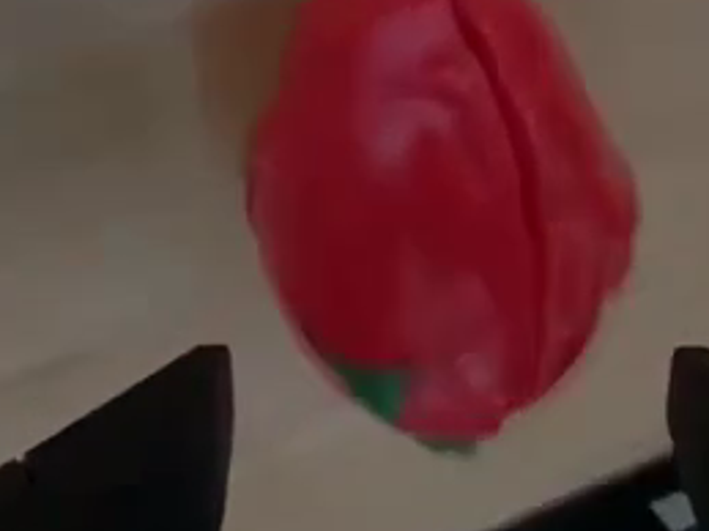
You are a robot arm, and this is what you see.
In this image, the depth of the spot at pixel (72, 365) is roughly 149 millimeters.
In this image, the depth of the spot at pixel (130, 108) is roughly 123 millimeters.
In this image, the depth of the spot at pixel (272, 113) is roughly 102 millimeters.
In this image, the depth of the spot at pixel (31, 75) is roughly 116 millimeters.
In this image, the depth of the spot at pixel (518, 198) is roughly 92 millimeters.
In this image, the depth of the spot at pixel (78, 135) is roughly 123 millimeters.
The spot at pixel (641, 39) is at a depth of 140 millimeters.
